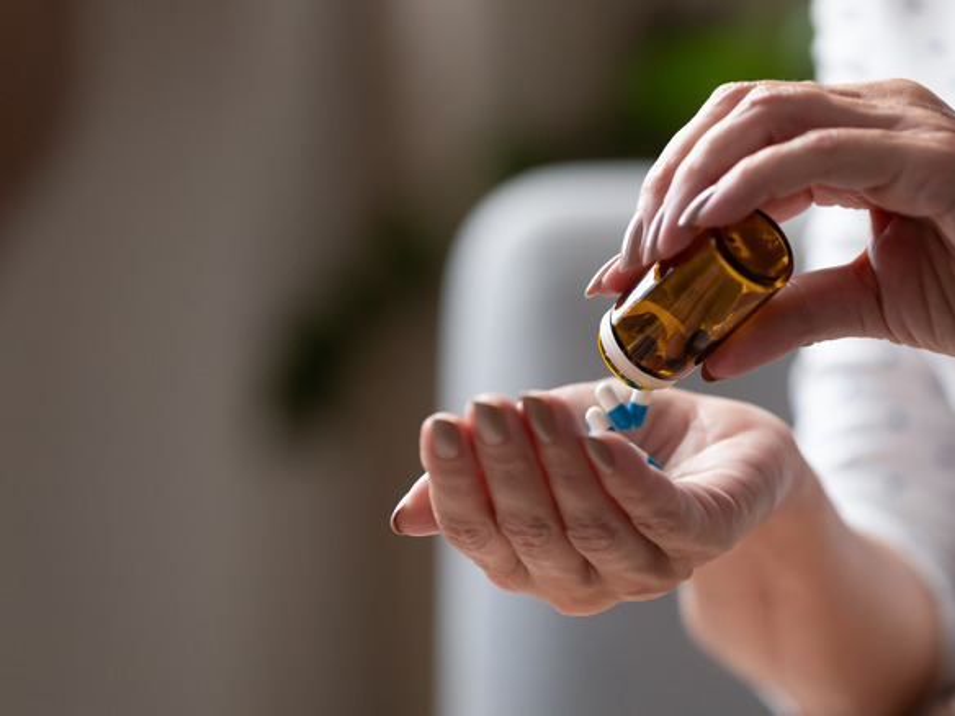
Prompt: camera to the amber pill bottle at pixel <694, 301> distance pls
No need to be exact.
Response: 49 cm.

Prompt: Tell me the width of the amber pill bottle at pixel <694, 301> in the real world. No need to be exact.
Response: 3 cm.

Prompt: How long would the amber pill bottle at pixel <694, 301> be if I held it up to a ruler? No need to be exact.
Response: 6 cm.

